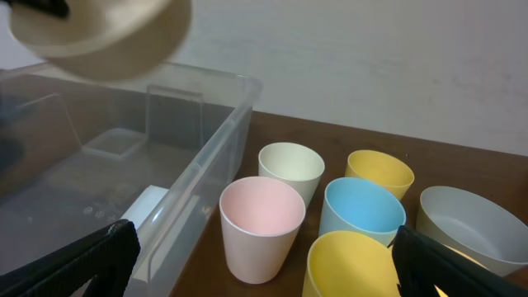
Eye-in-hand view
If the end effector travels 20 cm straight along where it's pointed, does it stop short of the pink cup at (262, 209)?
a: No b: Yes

a

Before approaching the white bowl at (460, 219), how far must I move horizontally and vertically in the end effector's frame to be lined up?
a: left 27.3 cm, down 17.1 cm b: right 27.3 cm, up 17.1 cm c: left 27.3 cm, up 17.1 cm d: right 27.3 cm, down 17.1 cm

d

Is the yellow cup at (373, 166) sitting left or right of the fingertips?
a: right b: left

a

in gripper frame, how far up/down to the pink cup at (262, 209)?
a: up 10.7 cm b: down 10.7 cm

b

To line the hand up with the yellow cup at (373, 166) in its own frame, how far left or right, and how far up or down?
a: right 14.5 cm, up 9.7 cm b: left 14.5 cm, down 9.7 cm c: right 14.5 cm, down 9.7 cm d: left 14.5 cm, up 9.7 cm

c

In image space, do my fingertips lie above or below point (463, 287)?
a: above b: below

a

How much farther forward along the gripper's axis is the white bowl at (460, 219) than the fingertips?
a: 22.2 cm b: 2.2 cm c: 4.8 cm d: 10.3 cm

a

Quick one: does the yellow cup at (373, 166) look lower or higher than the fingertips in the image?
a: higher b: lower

a

